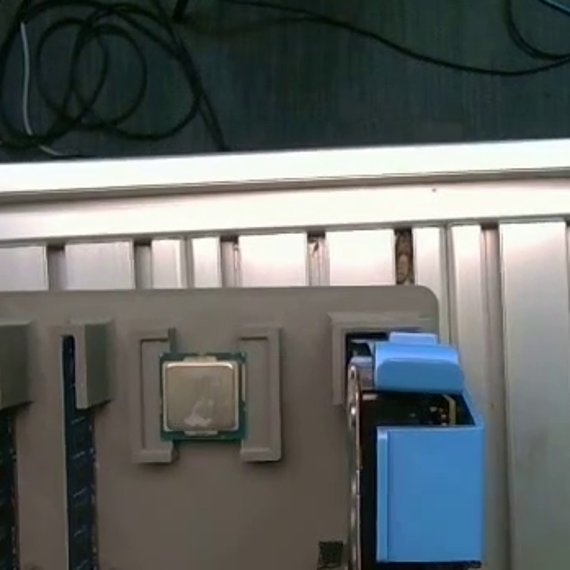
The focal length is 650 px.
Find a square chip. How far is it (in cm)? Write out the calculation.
Position in the image: (203, 386)
Edge pixels: (162, 396), (244, 396)
Span in pixels = 244 - 162 = 82 px
True span ≈ 3.5 cm
Depth = focal length · true span / span in pixels = 650 · 3.5 / 82 = 27.7 cm
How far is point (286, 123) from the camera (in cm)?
113.9
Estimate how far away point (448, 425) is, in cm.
12.2
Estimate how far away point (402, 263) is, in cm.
30.2
